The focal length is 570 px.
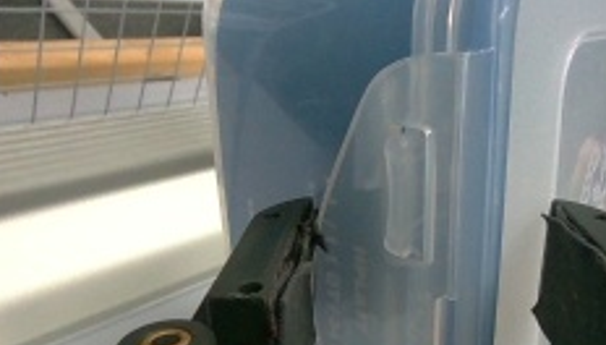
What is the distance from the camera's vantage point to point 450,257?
0.091m

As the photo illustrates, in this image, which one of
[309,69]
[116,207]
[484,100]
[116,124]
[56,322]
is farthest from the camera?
[116,124]

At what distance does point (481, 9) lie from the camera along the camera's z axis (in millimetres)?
85

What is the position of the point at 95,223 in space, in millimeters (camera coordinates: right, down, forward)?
(-120, 31, 351)

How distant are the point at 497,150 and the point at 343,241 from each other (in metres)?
0.036

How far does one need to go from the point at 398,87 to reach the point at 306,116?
0.035 metres

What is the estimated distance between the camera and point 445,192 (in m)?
0.090

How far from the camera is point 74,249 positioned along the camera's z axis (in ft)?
1.086

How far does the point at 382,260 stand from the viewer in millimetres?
101

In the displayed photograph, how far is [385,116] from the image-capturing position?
0.312ft

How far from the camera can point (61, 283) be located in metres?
0.311

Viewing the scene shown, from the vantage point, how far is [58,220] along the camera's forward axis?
0.342 m

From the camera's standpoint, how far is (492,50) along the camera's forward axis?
0.281 ft

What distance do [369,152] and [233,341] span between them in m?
0.040

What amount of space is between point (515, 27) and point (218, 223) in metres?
0.318

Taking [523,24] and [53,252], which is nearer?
[523,24]

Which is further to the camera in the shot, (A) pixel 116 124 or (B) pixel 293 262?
(A) pixel 116 124

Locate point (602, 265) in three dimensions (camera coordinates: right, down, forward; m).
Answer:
(0.044, 0.013, 0.078)

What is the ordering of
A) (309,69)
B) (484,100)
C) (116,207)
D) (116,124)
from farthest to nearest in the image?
(116,124)
(116,207)
(309,69)
(484,100)

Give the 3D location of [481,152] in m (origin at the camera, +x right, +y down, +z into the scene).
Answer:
(0.028, -0.003, 0.087)

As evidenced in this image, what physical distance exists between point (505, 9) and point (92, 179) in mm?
335

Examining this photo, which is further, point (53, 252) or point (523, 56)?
point (53, 252)

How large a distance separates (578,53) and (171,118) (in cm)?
37.1
